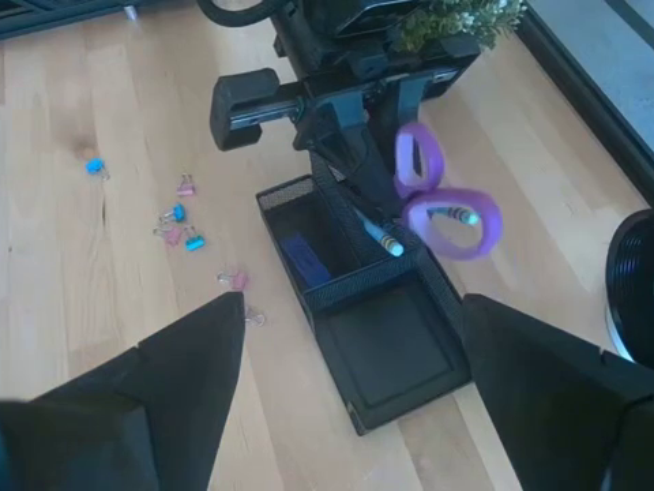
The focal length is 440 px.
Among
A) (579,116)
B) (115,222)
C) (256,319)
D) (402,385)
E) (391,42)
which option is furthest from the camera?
(579,116)

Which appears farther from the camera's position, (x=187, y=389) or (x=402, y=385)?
(x=402, y=385)

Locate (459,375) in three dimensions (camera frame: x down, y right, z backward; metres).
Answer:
(0.098, 0.100, -0.334)

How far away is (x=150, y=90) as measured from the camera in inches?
18.69

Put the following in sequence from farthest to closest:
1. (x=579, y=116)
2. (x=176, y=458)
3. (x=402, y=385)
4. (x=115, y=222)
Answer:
(x=579, y=116) > (x=115, y=222) > (x=402, y=385) > (x=176, y=458)

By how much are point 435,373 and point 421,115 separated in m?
0.256

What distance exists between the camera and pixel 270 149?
0.437m

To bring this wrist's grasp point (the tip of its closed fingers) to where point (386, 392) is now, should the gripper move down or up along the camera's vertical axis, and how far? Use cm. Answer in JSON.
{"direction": "down", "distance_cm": 9.0}

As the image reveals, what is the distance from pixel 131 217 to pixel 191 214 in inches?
2.24

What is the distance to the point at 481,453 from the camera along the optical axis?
0.313 metres

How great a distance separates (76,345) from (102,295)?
0.149ft

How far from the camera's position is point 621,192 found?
40.3 centimetres

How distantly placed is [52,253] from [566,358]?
43.1cm

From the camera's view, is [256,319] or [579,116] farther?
[579,116]

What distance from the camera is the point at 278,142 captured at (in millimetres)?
440

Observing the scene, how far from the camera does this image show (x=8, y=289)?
377 millimetres

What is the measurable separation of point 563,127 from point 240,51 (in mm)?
352

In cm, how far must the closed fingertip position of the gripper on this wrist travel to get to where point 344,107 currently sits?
17.7

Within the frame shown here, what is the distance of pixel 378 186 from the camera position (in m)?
0.269

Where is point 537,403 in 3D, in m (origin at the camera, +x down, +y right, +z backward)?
(0.028, 0.037, -0.078)

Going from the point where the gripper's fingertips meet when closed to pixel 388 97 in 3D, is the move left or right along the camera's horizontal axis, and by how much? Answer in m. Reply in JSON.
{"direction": "right", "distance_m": 0.031}

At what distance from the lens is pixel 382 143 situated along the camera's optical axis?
10.97 inches

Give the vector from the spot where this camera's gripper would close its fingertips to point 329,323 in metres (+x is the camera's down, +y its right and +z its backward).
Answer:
(0.044, -0.006, -0.246)

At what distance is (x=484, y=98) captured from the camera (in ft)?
1.497

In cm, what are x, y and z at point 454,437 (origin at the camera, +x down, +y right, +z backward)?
(13.7, 9.1, -31.8)

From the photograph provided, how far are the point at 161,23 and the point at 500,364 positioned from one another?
1.868 ft

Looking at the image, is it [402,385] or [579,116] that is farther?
[579,116]
